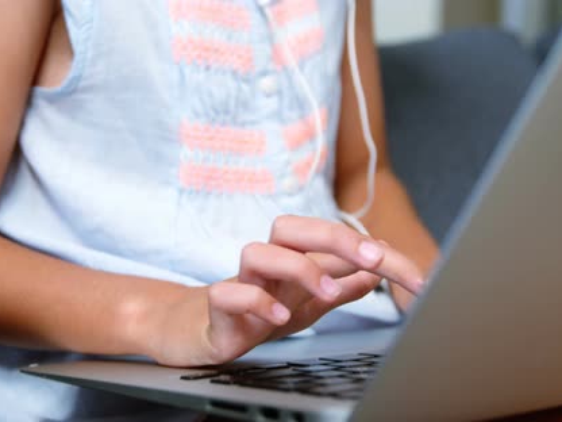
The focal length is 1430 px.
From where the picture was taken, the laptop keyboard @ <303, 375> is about 71.6 cm away.
